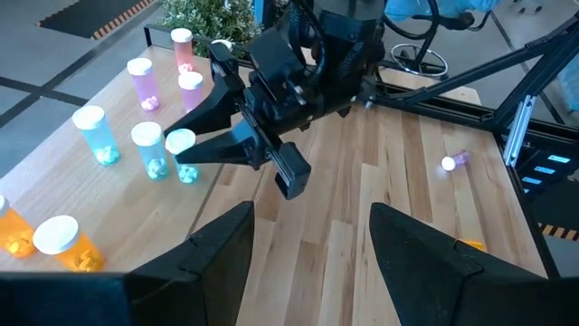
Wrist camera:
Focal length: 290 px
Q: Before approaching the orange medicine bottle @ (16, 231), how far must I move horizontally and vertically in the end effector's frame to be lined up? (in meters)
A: 0.23m left, then 0.07m down
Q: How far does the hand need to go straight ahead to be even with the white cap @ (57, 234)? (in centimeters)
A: 8cm
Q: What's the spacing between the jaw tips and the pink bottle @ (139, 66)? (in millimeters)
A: 328mm
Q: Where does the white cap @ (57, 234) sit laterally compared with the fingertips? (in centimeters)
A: 17cm left
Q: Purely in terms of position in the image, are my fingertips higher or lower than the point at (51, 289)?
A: higher
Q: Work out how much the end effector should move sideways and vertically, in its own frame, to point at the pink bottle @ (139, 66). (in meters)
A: 0.19m left, then 0.05m up
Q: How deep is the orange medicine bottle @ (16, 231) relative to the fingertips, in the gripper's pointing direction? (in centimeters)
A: 10cm
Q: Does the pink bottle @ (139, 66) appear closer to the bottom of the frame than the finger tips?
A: no
